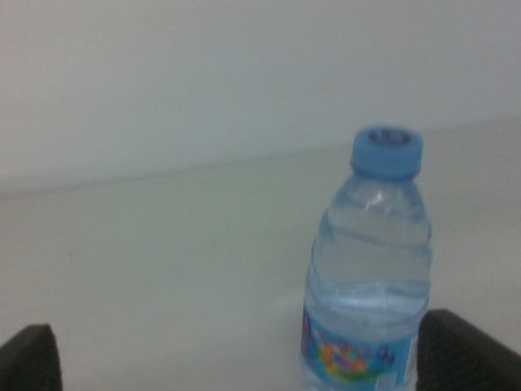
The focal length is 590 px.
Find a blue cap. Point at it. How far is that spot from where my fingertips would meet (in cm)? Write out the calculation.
Where the fingertips would meet: pixel (248, 353), depth ≈ 11.9 cm
Blue cap: pixel (386, 153), depth ≈ 26.4 cm
Ahead = object depth - fingertip depth = 26.4 - 11.9 = 14.5 cm
Right of the fingertips ≈ 6.7 cm
Down from the fingertips ≈ -5.5 cm
Total distance = √(ahead² + right² + down²) = √(14.5² + 6.7² + (-5.5)²) = 16.9 cm
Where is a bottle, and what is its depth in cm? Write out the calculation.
Pixel: (367, 285)
Edge pixels: (310, 263), (429, 276)
Size in the image = √((429 - 310)² + (276 - 263)²) = 120 px
Physical size ≈ 6.0 cm
Depth = focal length · physical size / size in the image = 590 · 6.0 / 120 = 29.5 cm
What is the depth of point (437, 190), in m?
0.576
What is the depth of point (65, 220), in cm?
52.8
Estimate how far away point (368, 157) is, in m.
0.269
